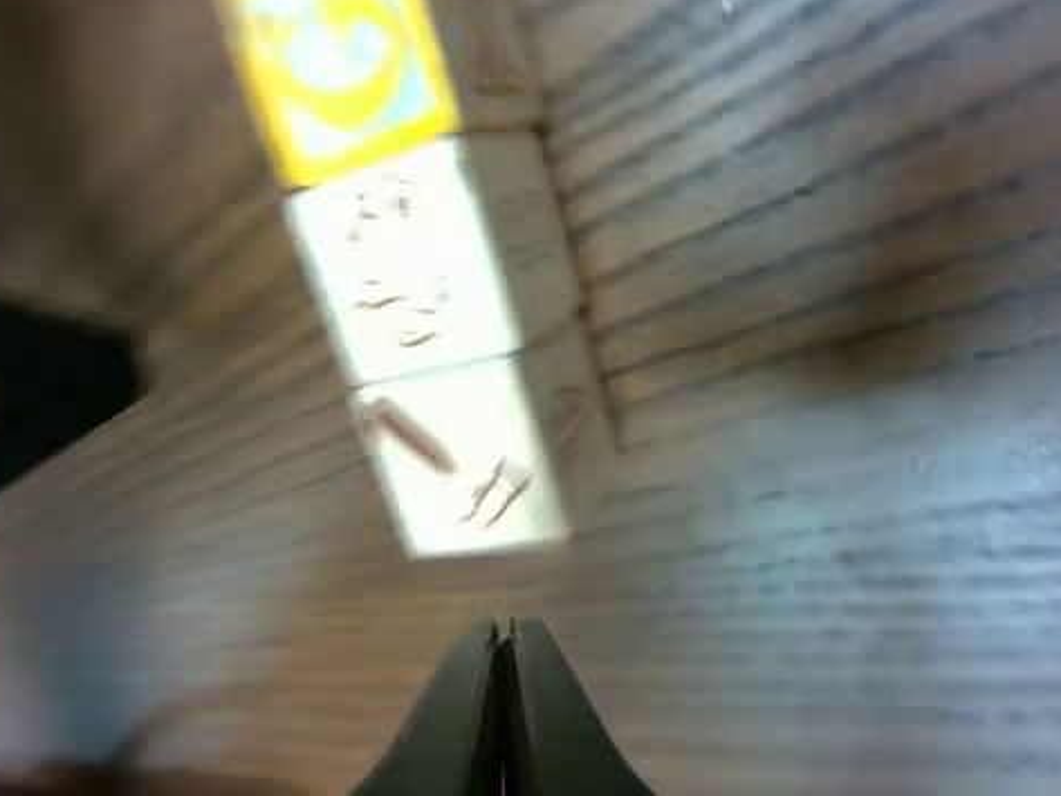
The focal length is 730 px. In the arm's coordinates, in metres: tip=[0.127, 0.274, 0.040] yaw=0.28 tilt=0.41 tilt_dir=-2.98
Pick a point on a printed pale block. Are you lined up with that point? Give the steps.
Printed pale block: at (429, 236)
Going straight down, the gripper lands at: (604, 490)
Gap right in the image ≈ -0.021 m
Gap up in the image ≈ 0.050 m
Image right, in the arm's axes = (cos(yaw), sin(yaw)) = (cos(0.28), sin(0.28)) = (0.961, 0.276)
Image up, in the arm's axes = (-sin(yaw), cos(yaw)) = (-0.276, 0.961)
Move = gap right × image right + gap up × image up = -0.021 × (0.961, 0.276) + 0.050 × (-0.276, 0.961) = (-0.034, 0.042) m
Target = tip + move = (0.127, 0.274) + (-0.034, 0.042) = (0.093, 0.316) m
Distance to move = √((-0.034)² + 0.042²) = 0.054 m
Lined up (within 0.02 m)? 0.054 ≥ 0.02, so no
